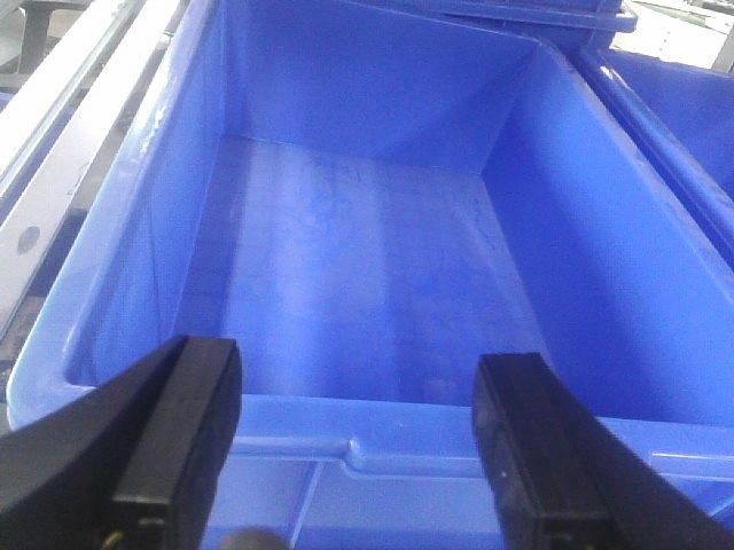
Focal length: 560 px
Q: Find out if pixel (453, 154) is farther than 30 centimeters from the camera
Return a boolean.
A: True
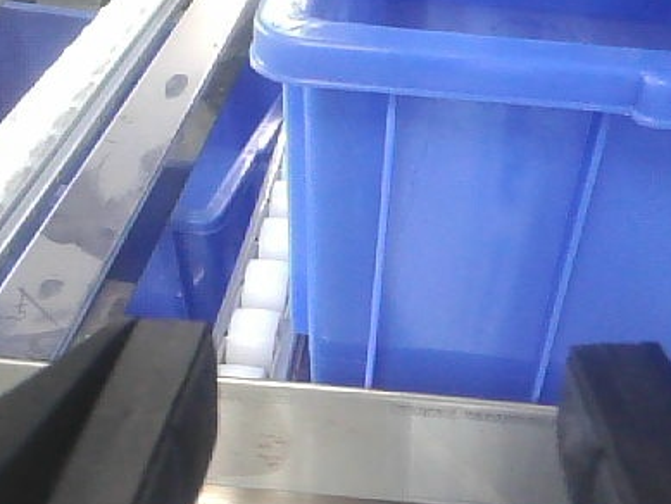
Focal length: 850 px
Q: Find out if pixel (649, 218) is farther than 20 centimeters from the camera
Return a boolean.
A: True
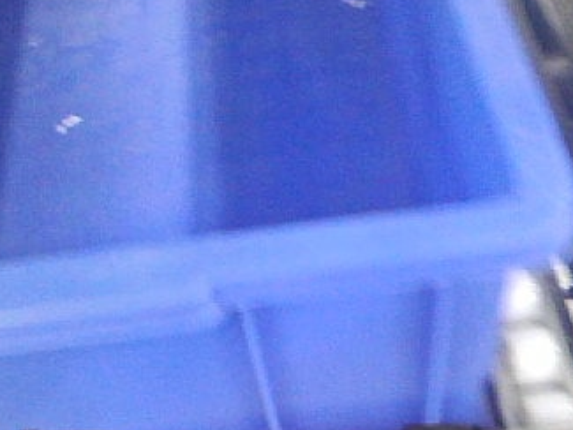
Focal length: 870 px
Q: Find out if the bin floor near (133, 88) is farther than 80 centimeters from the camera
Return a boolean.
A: False
